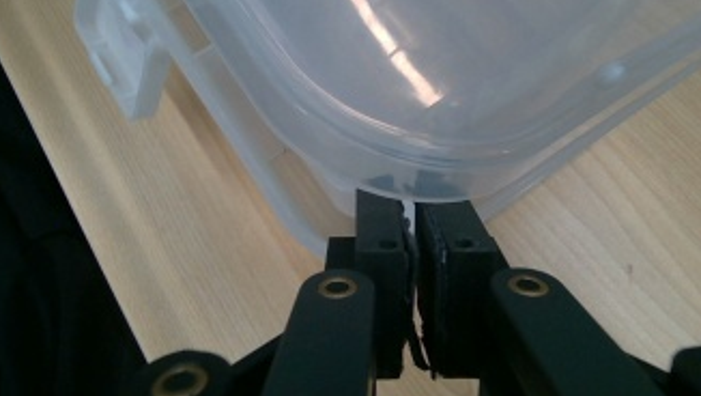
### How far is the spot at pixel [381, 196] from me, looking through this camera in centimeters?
10.1 cm

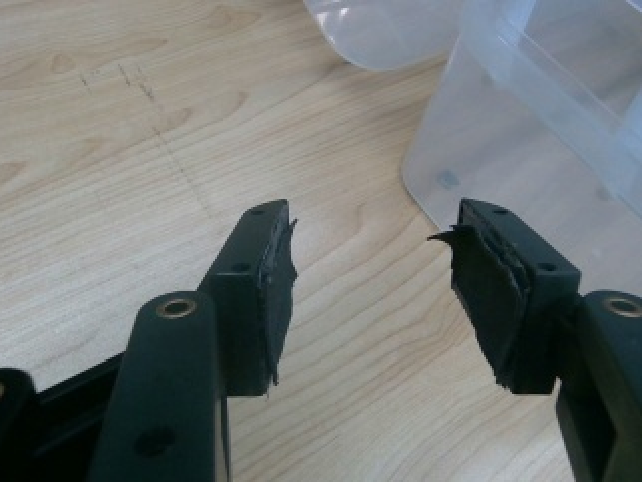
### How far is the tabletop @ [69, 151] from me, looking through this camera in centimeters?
21.8 cm

